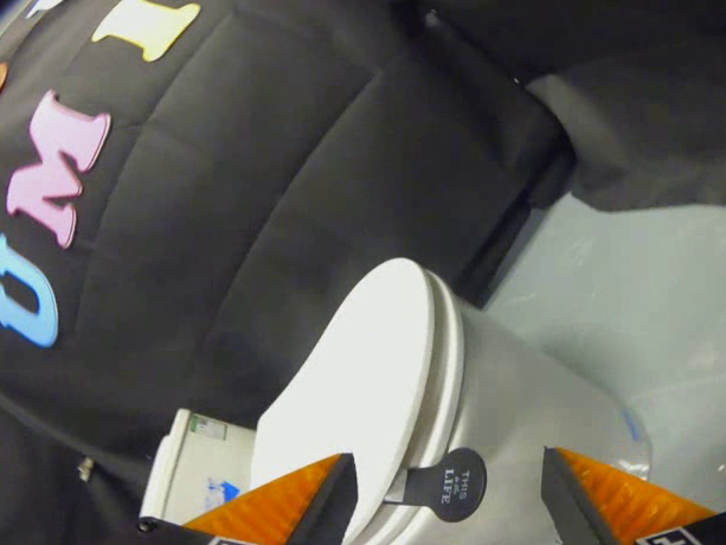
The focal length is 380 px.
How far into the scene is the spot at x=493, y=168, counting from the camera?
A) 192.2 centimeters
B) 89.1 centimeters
B
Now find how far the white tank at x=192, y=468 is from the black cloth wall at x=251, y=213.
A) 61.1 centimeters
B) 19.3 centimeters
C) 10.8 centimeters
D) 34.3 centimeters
A
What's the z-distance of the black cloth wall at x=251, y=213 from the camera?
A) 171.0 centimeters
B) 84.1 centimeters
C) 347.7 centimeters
B
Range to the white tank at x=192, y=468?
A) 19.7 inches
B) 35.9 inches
A
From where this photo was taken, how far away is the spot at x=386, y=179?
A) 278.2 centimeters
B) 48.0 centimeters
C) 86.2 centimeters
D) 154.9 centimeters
C
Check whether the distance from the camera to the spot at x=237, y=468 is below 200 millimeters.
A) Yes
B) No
B
